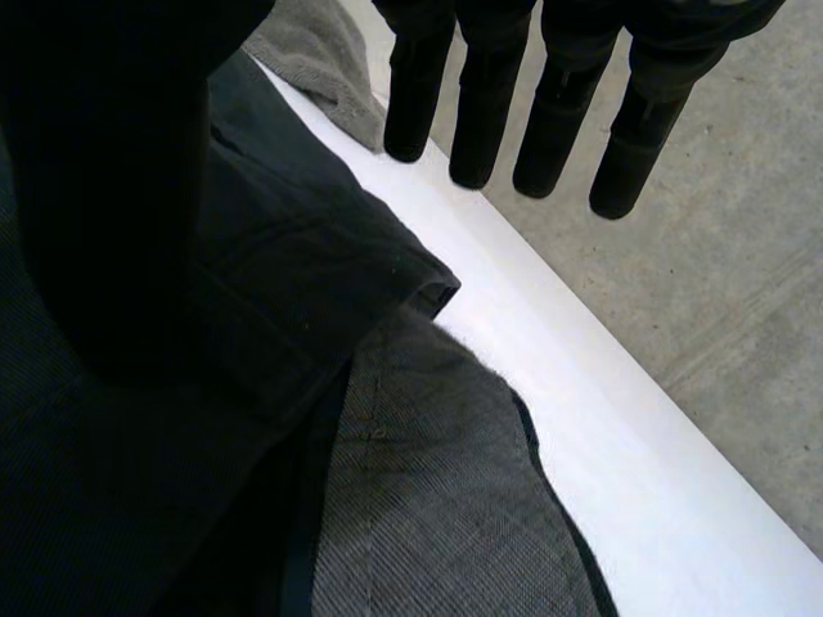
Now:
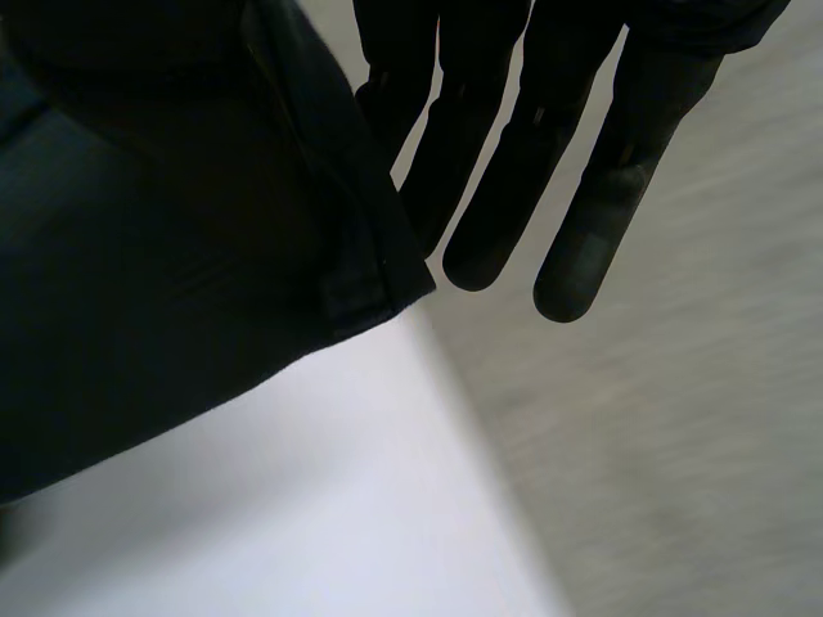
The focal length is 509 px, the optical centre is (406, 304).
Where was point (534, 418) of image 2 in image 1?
out of view
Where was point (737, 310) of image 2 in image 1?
out of view
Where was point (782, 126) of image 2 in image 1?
out of view
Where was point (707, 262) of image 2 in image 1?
out of view
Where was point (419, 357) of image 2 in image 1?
[750, 486]
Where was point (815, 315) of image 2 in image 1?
out of view
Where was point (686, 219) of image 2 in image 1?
out of view
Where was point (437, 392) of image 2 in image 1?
[801, 540]
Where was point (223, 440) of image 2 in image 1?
out of view
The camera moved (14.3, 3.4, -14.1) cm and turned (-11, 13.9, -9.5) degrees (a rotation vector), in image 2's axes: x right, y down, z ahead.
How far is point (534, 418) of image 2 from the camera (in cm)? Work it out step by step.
In image 1: out of view, so can't triangulate
Depth by eye: about 60.8 cm
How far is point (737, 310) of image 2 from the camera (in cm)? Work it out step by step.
In image 1: out of view, so can't triangulate
Depth by eye: about 51.2 cm
